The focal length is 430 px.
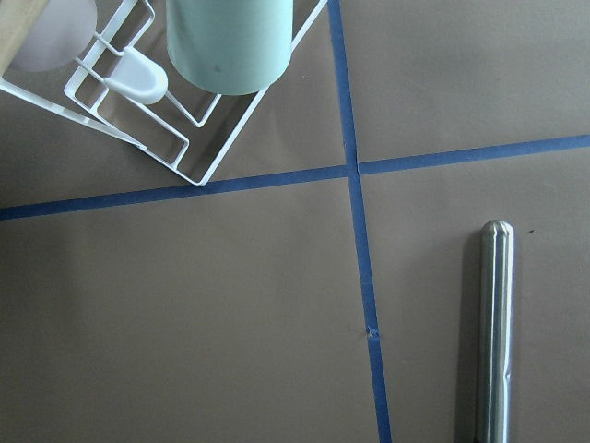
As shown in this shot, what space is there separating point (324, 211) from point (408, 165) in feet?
0.251

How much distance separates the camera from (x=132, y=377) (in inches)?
13.90

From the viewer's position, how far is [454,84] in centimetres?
34.1

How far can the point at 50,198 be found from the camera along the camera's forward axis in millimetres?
350

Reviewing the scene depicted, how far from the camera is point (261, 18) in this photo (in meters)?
0.216

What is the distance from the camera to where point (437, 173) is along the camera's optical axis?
343 millimetres

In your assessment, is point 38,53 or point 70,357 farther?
point 70,357

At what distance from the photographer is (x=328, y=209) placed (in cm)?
34.6

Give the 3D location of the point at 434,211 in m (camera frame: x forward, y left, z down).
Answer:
(0.344, -0.112, -0.010)

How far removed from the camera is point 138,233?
34.9 cm

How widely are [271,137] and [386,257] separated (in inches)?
5.28

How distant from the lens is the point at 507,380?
335 mm

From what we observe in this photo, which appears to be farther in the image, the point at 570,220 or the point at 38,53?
the point at 570,220

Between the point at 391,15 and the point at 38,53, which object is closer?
the point at 38,53

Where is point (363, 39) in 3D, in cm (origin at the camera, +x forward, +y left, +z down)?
(34.1, -5.4, -14.7)

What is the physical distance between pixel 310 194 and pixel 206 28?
16.0cm

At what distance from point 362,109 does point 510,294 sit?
0.186 meters

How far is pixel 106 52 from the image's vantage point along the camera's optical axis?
1.120 feet

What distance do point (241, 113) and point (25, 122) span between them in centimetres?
17.7

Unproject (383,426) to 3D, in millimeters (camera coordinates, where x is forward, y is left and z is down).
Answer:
(351, -72, 166)

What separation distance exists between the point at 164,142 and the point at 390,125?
18.2cm
